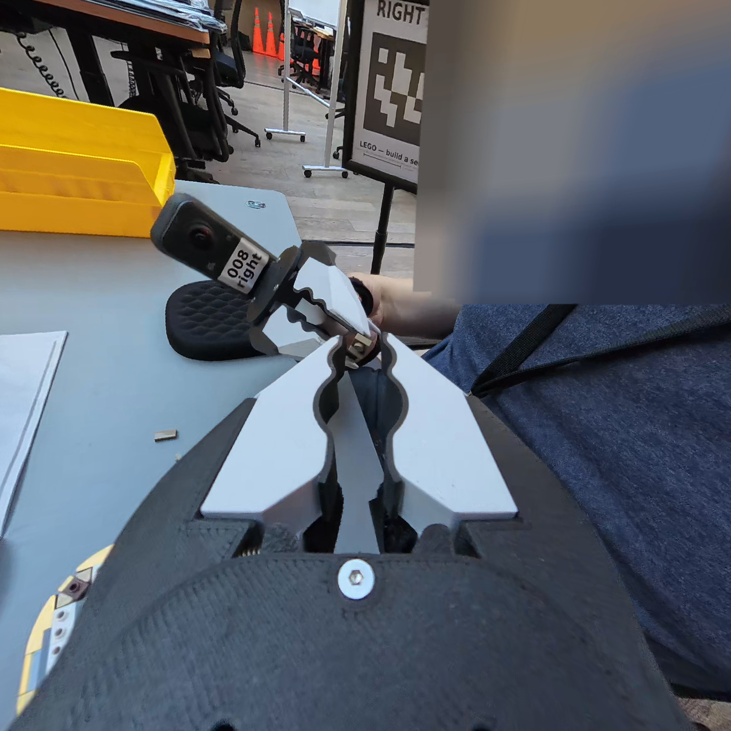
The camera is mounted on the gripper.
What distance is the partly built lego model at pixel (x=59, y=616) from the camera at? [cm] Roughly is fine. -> That's 17 centimetres.
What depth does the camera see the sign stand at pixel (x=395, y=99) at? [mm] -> Approximately 632 millimetres.
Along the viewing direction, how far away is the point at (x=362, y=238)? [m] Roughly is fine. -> Roughly 2.12 metres from the viewpoint.
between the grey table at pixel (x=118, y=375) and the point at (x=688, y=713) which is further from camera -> It would be the point at (x=688, y=713).
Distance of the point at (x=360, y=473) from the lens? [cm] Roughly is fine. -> Around 28 centimetres.
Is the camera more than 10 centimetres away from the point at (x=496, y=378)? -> yes
